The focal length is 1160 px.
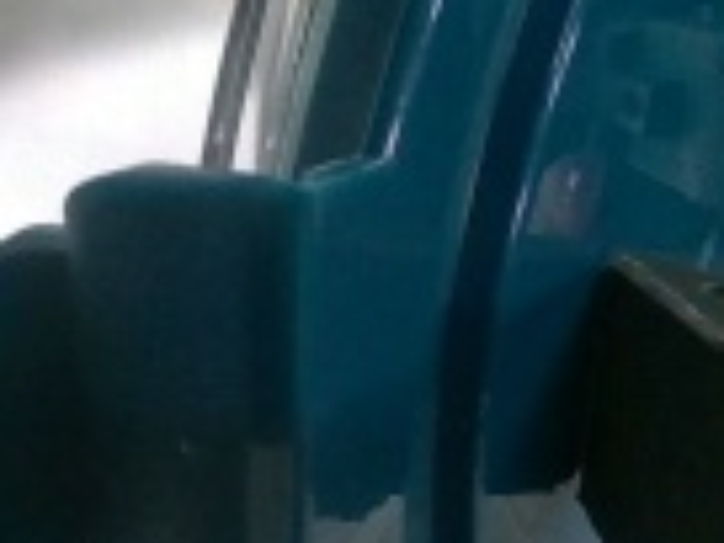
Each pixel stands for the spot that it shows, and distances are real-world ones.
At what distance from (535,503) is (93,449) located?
45 millimetres

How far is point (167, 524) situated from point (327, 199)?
29mm

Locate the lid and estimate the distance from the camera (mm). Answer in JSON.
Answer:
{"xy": [582, 130], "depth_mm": 107}

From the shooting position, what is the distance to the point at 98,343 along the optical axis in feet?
0.29

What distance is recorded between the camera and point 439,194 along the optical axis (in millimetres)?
92

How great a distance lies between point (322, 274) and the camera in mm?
82

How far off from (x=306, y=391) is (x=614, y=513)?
0.139 ft

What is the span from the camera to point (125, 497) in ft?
0.29

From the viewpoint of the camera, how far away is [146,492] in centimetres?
8.8

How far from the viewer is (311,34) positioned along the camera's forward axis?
92 mm

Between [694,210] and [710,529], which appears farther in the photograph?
[694,210]

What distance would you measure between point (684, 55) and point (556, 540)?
5.2 centimetres

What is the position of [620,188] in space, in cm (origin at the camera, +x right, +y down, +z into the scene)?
(2.5, -0.8, 11.7)

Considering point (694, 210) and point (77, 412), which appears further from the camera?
point (694, 210)

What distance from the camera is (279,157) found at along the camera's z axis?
0.09 m

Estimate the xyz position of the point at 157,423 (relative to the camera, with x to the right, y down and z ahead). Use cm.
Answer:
(-1.6, 1.2, 8.7)

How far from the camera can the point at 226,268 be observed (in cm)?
8.2
